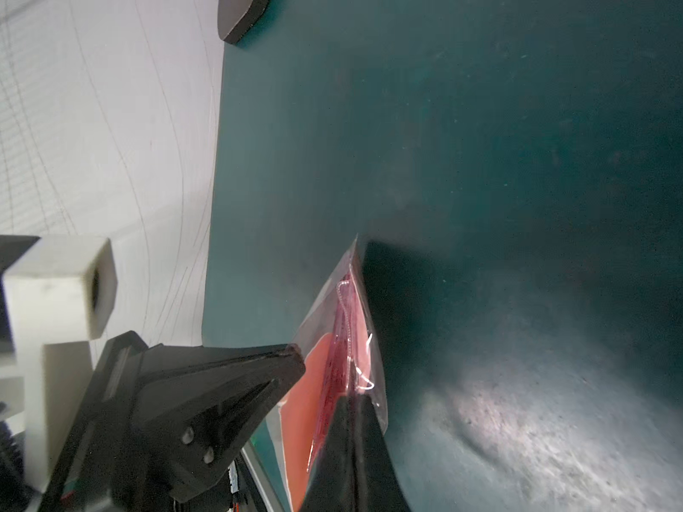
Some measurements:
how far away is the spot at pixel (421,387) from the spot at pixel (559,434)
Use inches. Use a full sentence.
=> From the spot at pixel (559,434) to the spot at pixel (421,387) it is 3 in.
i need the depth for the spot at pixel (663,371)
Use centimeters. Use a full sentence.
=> Relative to the camera, the spot at pixel (663,371) sits at a depth of 10 cm.
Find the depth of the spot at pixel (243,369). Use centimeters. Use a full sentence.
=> Relative to the camera, the spot at pixel (243,369) sits at a depth of 15 cm.
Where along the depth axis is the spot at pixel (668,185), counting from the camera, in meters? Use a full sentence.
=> Along the camera's viewing axis, the spot at pixel (668,185) is 0.10 m out.
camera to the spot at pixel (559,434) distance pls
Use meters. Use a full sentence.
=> From the viewpoint of this photo, the spot at pixel (559,434) is 0.12 m away.
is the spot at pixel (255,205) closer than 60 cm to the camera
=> yes
